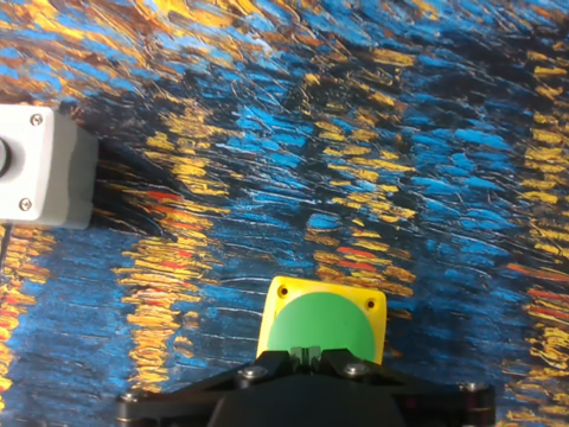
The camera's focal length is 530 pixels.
depth of the spot at pixel <153, 216>
Report lengths in centimetres. Number only.

39.8

depth of the spot at pixel <164, 49>
Report lengths in centimetres. Number only.

41.3

depth of the spot at pixel <372, 34>
Report lengths in centimetres. Number only.

40.6

depth of the spot at pixel <331, 50>
Report lengths in centimetres. Number only.

40.6

depth of the spot at pixel <513, 365>
Report lengths in centimetres. Number only.

37.2

depth of the spot at pixel <443, 34>
Report lengths in centimetres. Number only.

40.4

Camera-to-spot at pixel <140, 297> range? Report lengths in centimetres. Number only.

39.1

